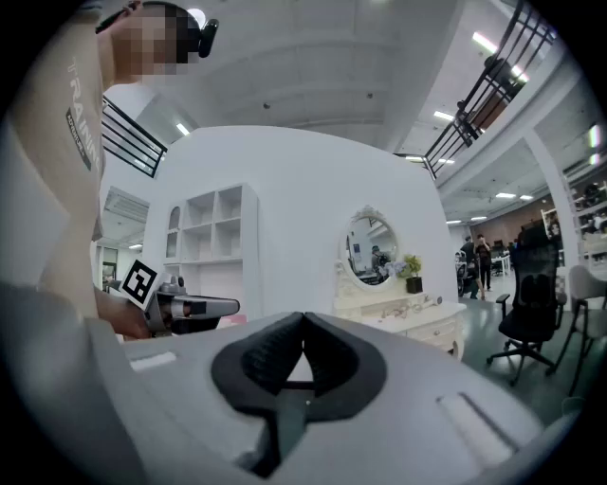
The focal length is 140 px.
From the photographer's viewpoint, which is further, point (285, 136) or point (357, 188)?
point (285, 136)

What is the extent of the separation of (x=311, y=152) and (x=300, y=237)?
959 mm

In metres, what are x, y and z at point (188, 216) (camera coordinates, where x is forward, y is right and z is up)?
(1.220, -1.181, 0.250)

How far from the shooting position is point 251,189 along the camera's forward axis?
50.54 inches

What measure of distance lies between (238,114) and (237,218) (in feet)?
15.94

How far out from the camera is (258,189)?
1393mm

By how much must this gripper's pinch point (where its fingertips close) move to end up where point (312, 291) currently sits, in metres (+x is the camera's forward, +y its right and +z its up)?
(1.045, 0.076, -0.366)

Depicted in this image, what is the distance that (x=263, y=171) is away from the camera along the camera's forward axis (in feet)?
4.70

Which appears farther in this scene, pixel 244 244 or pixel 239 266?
pixel 239 266

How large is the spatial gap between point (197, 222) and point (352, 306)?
1689 millimetres

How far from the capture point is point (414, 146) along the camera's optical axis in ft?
12.70

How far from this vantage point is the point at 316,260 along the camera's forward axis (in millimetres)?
1200

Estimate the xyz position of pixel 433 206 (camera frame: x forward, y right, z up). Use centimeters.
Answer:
(118.2, 135.9, 35.7)

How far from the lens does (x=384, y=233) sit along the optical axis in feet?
3.97

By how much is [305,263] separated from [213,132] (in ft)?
8.01

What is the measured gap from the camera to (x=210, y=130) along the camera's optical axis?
1.73 meters

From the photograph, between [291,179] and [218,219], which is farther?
[291,179]

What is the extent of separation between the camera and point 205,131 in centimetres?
174.1

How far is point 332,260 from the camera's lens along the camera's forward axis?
118.3 centimetres

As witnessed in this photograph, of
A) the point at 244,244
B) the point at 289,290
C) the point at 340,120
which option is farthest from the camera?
the point at 340,120

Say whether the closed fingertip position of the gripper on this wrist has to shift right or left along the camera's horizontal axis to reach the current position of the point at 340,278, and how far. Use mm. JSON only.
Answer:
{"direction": "right", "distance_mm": 302}

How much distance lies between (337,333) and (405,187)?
1671 millimetres

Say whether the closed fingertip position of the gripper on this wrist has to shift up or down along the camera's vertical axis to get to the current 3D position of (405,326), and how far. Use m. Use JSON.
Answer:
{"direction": "down", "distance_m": 0.439}

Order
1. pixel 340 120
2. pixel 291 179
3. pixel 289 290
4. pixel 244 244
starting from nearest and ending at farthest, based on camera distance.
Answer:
pixel 244 244, pixel 289 290, pixel 291 179, pixel 340 120

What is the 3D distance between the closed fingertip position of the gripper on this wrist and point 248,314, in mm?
1016

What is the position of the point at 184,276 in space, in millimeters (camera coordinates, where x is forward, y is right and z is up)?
(1114, -1140, -336)

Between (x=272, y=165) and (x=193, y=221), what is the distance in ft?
3.40
